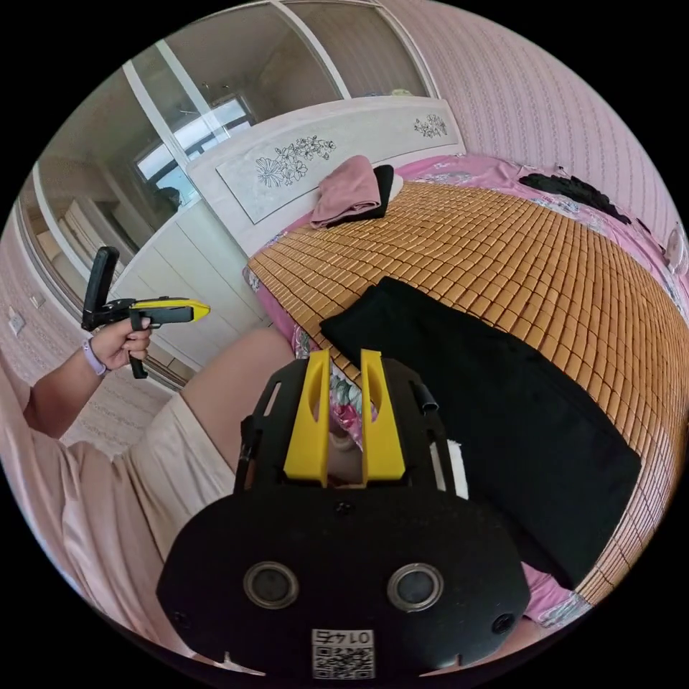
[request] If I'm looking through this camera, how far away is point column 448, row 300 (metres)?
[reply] 0.338m.
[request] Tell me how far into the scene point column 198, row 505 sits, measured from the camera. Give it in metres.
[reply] 0.182m.
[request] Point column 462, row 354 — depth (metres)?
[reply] 0.261m.
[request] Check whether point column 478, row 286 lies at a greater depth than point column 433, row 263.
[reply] Nope.
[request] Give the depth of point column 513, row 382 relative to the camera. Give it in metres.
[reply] 0.217m.
